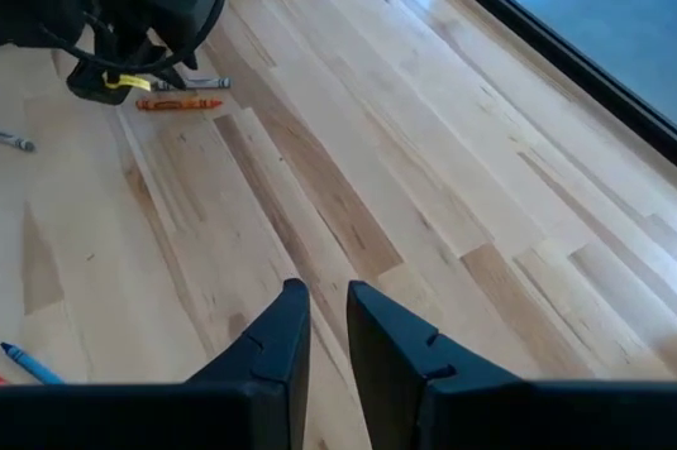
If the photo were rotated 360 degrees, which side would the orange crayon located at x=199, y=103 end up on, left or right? left
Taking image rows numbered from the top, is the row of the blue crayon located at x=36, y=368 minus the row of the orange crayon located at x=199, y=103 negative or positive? positive
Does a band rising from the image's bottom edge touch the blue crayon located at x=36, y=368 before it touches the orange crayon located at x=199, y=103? yes
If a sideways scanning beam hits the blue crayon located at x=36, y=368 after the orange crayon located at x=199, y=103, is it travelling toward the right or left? left
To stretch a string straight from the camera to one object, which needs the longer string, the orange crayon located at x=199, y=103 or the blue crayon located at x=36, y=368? the orange crayon
